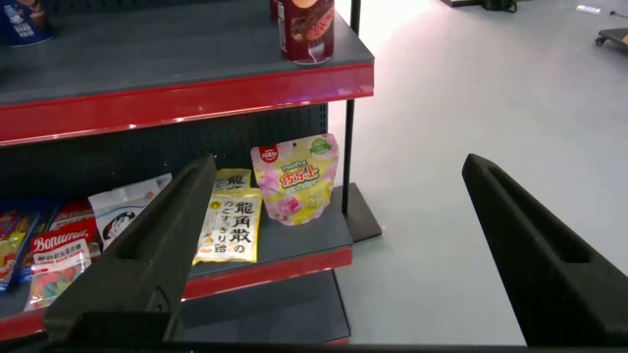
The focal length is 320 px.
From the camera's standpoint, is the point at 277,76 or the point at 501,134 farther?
the point at 501,134

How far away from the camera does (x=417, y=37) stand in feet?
8.157

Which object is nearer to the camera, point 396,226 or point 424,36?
point 396,226

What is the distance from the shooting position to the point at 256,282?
0.673m

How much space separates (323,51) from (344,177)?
2.704 ft

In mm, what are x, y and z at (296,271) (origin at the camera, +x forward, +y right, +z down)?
(686, -37, 198)

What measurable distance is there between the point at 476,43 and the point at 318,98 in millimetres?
2581

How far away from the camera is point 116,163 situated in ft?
2.523

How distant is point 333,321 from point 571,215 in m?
1.169

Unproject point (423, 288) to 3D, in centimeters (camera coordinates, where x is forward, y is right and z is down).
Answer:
(114.6, 38.6, 39.3)

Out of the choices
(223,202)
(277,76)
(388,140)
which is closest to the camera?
(277,76)

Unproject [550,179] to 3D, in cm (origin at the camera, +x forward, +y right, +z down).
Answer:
(154.7, 113.1, 0.9)

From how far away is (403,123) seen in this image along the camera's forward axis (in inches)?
70.67

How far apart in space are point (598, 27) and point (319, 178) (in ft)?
10.941

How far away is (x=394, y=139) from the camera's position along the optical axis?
1705mm

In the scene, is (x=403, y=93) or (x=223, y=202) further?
(x=403, y=93)

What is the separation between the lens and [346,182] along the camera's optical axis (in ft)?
3.883

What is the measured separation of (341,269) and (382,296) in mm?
168

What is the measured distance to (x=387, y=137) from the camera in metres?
1.716

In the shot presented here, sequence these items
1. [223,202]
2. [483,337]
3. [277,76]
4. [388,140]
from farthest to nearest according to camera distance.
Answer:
[388,140] > [483,337] > [223,202] > [277,76]

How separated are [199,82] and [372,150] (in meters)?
1.352

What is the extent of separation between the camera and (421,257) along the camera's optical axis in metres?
1.233

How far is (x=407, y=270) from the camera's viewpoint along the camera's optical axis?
3.922 feet
